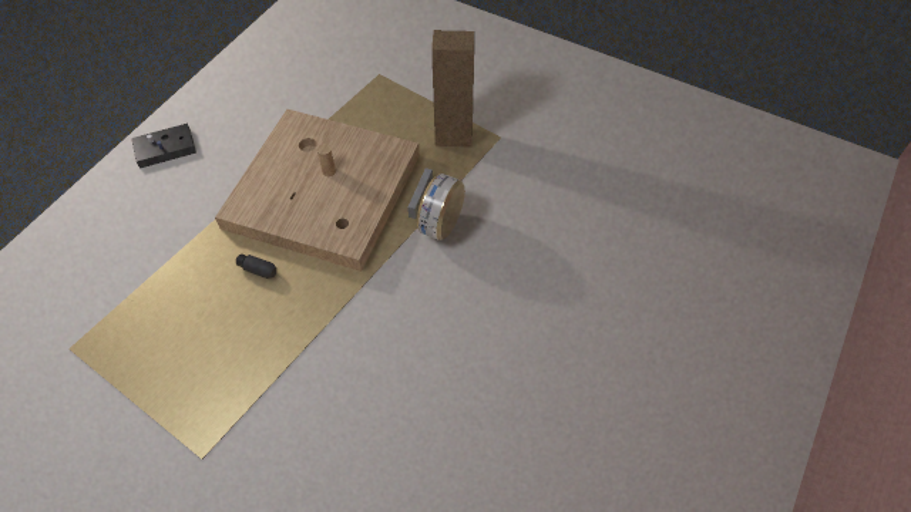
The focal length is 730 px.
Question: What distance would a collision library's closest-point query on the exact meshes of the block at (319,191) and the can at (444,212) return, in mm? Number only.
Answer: 54

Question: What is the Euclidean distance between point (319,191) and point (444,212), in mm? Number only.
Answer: 192

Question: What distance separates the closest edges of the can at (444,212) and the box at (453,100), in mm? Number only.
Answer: 101

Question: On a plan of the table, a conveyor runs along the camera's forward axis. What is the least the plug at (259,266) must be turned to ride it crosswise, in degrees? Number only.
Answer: 22

